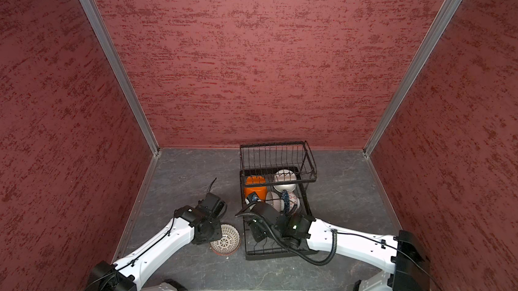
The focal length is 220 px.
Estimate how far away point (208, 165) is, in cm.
117.8
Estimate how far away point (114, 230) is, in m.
0.910
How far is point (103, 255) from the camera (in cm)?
85.1
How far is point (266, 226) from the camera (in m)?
0.570
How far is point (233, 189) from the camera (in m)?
1.072
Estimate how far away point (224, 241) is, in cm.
87.8
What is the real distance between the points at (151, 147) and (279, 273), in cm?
93.0
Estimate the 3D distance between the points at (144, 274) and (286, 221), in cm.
35.3
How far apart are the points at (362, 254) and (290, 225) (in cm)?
16.8
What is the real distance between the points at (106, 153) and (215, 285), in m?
0.647
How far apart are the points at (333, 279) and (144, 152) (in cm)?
105.6
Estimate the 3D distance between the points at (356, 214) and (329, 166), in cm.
29.3
